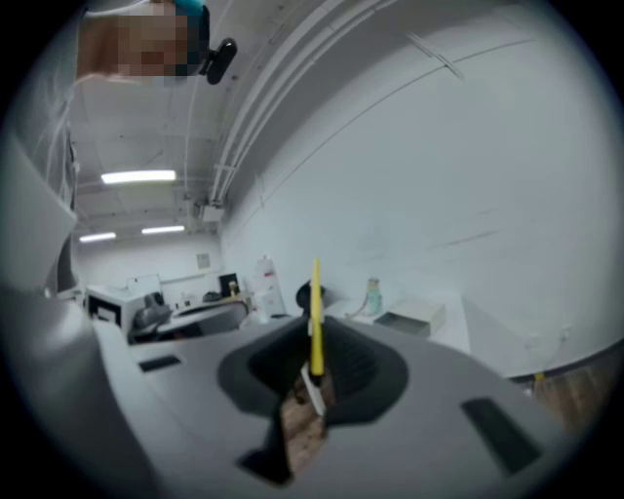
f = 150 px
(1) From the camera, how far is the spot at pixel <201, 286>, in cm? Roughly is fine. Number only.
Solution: 487
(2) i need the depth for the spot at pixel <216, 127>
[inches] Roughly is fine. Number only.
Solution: 75
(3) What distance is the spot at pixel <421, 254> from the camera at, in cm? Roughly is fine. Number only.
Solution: 76
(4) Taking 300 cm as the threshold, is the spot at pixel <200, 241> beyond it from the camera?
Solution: Yes.
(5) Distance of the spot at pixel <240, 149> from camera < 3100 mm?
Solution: Yes.
